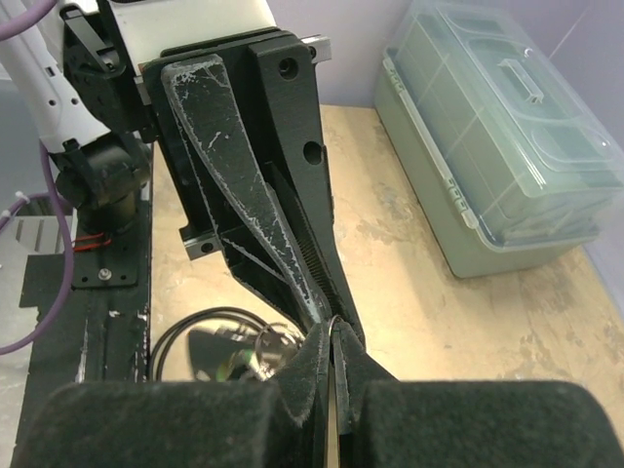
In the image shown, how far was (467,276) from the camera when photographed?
617 mm

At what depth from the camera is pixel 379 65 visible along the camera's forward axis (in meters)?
0.768

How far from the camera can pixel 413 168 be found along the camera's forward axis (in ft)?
2.256

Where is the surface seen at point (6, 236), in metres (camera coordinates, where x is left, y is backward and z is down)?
(0.354, -0.510, 0.003)

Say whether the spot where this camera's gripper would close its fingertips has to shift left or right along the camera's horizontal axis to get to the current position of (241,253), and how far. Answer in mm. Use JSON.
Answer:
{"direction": "left", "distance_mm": 40}

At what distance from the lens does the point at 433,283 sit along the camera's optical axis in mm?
610

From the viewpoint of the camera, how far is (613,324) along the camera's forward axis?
641 mm

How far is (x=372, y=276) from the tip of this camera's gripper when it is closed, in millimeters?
455

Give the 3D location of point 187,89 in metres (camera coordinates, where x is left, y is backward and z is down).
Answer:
(0.043, -0.150, -0.050)

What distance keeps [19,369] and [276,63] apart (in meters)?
0.441

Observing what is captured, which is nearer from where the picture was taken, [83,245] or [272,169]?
[272,169]

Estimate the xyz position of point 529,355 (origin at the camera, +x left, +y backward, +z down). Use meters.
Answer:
(-0.308, -0.575, 0.172)

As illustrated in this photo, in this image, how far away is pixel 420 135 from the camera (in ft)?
2.051

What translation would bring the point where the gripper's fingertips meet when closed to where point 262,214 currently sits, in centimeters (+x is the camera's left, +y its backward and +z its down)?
(2.6, -1.3, -3.6)

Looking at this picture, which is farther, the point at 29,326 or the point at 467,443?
the point at 29,326

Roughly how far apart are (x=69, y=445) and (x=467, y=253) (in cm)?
59.1

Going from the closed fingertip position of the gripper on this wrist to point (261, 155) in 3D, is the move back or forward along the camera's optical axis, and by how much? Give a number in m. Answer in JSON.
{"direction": "forward", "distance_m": 0.031}

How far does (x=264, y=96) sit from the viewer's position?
16.0 cm

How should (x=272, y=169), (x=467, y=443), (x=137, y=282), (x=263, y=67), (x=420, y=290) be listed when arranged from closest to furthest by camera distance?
(x=467, y=443), (x=263, y=67), (x=272, y=169), (x=137, y=282), (x=420, y=290)

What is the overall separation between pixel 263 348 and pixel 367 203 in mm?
287

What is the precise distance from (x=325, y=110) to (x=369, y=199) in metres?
0.208

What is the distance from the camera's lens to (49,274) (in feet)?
1.619

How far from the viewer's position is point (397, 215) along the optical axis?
669mm

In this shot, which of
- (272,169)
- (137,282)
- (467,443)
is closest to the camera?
(467,443)

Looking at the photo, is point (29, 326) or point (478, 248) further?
point (478, 248)

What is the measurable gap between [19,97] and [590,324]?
92.3 cm

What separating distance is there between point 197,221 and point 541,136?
18.41 inches
